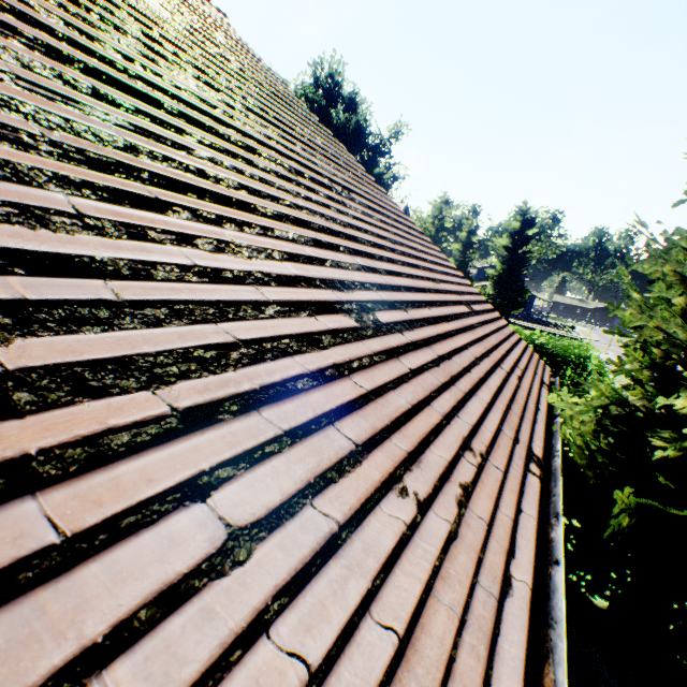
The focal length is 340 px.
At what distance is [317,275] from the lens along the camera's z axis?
7.39 ft

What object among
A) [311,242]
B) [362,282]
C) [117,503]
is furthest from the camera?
[362,282]

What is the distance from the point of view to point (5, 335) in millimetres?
853

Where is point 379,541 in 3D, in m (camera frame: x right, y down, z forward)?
(0.14, 0.76, 1.32)

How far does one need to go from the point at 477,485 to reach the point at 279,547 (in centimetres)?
154

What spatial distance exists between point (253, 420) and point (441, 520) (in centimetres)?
109

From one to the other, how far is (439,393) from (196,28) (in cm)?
439

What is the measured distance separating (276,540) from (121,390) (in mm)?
632

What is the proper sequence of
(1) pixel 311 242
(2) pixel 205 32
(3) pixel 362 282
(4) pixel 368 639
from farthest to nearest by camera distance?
(2) pixel 205 32 > (3) pixel 362 282 > (1) pixel 311 242 > (4) pixel 368 639

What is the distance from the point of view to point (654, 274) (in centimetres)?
506

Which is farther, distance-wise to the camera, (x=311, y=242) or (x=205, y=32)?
(x=205, y=32)

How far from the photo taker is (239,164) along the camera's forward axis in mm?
2391

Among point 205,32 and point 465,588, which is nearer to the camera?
point 465,588

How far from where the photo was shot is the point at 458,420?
2.53 meters

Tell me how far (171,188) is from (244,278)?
1.86 ft

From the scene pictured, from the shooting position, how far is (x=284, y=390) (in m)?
1.43

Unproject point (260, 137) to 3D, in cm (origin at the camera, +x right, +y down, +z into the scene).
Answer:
(-73, -180, 301)

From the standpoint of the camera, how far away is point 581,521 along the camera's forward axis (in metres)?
5.69

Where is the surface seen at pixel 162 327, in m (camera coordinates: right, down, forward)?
(-0.62, -0.05, 1.19)

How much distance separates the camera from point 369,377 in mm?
1979

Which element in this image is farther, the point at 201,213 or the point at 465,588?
the point at 201,213

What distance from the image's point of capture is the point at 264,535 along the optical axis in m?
1.02

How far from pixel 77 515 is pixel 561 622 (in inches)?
93.9
